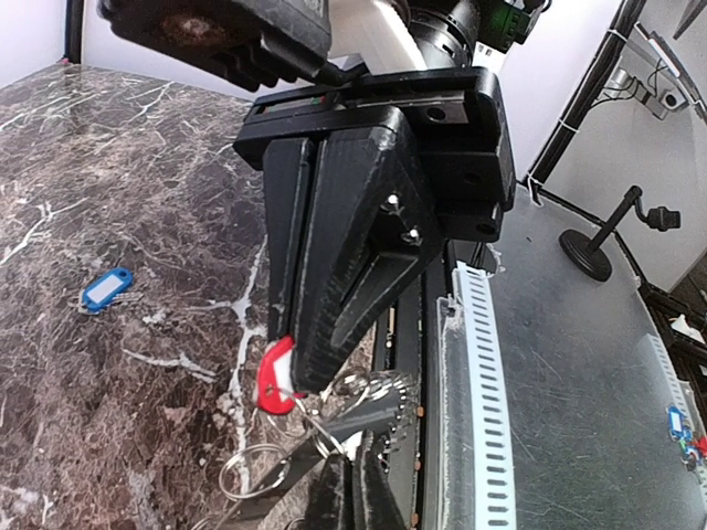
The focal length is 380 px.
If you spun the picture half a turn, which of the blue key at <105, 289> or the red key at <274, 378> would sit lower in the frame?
The blue key

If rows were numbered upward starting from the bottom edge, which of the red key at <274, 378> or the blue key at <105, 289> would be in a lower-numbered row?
The red key

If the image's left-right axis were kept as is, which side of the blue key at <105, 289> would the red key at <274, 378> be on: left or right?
Right

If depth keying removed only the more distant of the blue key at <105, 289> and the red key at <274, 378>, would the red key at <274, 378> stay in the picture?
Yes

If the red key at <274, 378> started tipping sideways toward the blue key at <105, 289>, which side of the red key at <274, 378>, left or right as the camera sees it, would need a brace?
Left

